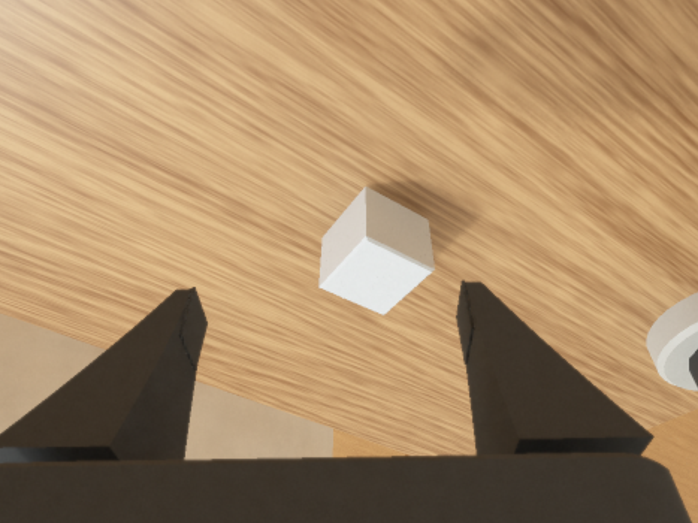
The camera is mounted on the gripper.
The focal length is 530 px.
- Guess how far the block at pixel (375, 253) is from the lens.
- about 233 mm
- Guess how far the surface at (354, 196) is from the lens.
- about 257 mm
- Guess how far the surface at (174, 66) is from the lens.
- about 212 mm
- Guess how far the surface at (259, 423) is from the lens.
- about 762 mm
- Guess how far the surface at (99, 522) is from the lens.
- about 75 mm
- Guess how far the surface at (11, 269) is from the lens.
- about 298 mm
